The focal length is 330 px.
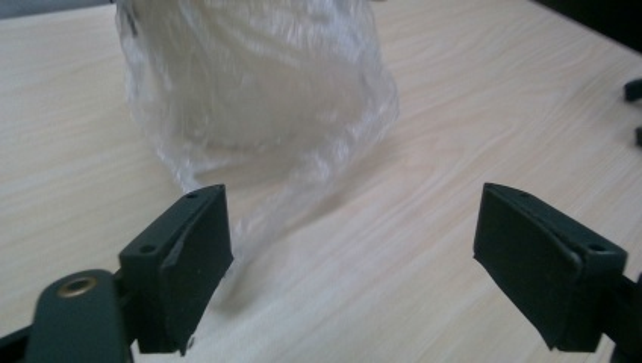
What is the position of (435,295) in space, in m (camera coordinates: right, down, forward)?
(0.069, 0.069, 0.199)

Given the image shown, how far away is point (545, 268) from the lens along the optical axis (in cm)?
7.1

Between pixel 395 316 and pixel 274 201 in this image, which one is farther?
pixel 274 201

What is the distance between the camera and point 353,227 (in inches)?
8.71

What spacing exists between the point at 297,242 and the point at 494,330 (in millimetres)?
127

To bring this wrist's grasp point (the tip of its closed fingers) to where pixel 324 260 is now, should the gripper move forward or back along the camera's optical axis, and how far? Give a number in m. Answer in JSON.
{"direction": "forward", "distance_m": 0.092}

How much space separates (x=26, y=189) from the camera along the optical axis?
212 millimetres

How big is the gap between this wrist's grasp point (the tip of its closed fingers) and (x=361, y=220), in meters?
0.115

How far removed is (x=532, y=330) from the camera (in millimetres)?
192

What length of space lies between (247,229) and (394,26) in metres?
0.317

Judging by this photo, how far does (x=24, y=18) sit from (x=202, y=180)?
279mm

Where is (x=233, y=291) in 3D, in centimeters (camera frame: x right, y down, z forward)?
(-5.0, 6.3, 18.8)

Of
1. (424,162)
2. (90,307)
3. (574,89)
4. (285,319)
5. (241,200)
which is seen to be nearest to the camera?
(90,307)

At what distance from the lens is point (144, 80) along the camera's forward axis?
204 millimetres

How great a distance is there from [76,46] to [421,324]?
0.376 m

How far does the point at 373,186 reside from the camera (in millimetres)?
243

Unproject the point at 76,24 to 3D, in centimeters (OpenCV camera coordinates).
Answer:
(-24.5, -15.7, 32.6)

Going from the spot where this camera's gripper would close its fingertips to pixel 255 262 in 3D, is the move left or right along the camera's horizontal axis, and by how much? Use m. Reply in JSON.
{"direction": "left", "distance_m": 0.050}

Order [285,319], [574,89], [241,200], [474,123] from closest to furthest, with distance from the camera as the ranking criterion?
[285,319]
[241,200]
[474,123]
[574,89]

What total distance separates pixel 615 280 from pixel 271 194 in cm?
18.9

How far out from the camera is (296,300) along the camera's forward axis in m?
0.189

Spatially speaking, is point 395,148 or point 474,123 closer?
point 395,148

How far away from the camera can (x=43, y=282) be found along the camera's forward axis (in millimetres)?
179

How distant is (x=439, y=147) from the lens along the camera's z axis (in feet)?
0.903

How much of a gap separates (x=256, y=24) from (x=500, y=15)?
0.410 metres

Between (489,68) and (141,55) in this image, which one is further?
(489,68)

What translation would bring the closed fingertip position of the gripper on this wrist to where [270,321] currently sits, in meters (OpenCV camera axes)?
(-0.038, 0.070, 0.067)
